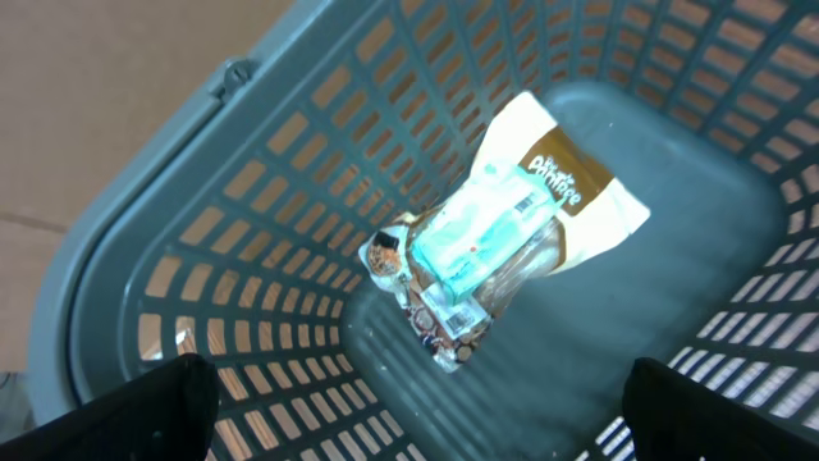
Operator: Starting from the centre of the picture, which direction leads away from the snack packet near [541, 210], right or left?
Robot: Left.
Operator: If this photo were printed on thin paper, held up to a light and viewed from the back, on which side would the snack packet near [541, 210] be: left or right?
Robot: Left.
